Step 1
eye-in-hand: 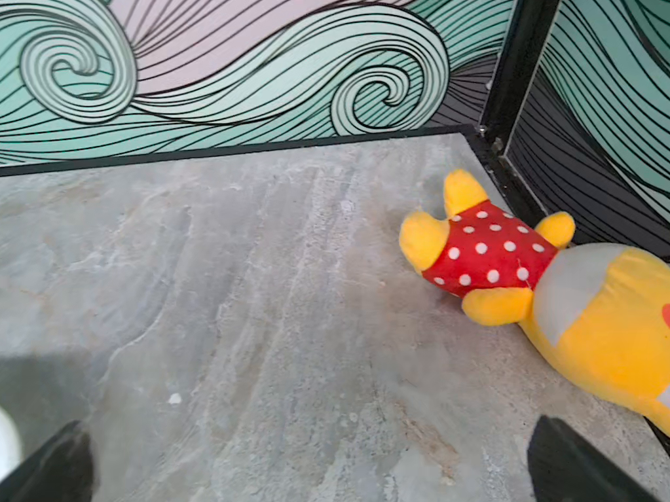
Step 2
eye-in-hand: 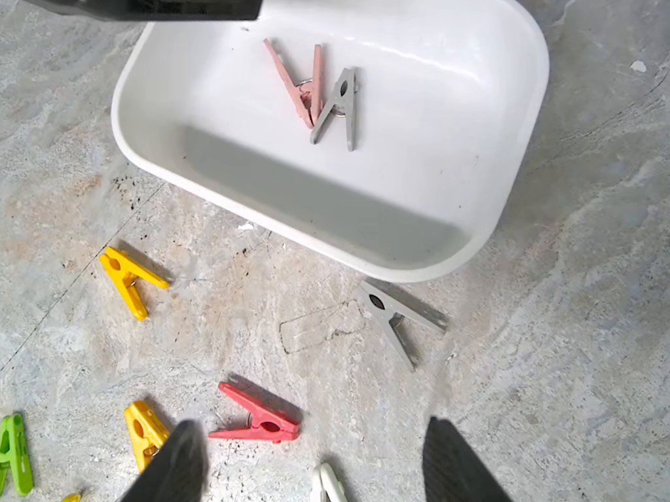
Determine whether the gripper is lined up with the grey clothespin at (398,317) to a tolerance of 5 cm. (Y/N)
N
